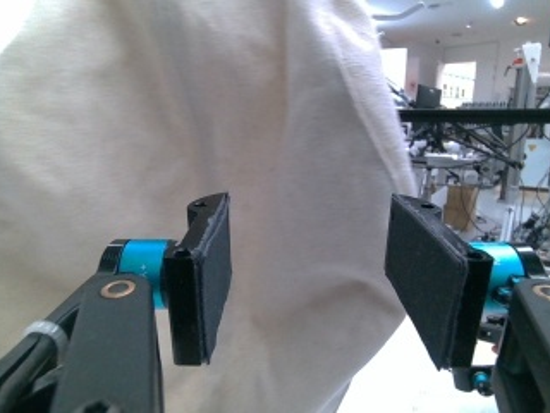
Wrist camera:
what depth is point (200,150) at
Around 166 mm
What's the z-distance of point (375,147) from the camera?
Around 155 mm
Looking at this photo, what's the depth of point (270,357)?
Around 168 mm
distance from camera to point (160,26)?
Around 154 mm
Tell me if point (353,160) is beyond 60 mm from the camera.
Yes
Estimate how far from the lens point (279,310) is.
Around 167 mm
